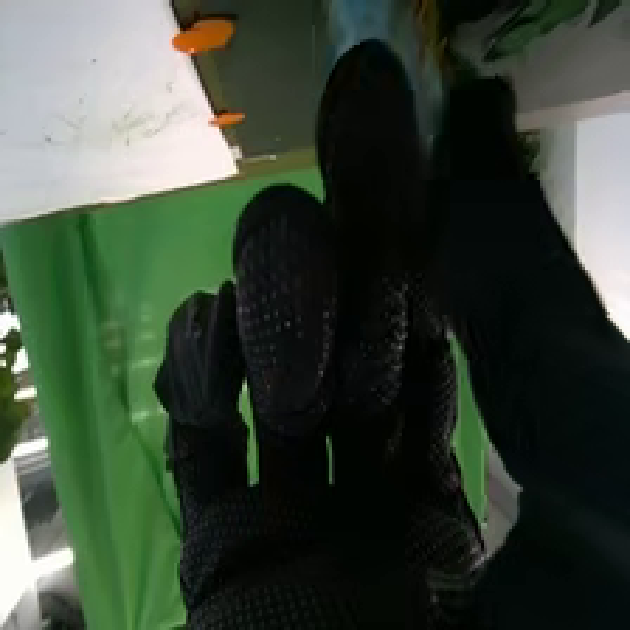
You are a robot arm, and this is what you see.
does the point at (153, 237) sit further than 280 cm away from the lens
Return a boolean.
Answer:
False
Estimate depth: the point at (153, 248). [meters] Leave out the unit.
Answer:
1.209
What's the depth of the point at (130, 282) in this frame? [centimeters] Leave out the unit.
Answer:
120.0
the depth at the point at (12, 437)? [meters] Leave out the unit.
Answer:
2.353
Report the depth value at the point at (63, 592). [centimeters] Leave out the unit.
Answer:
316.2
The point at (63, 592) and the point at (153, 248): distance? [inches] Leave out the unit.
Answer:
127.3
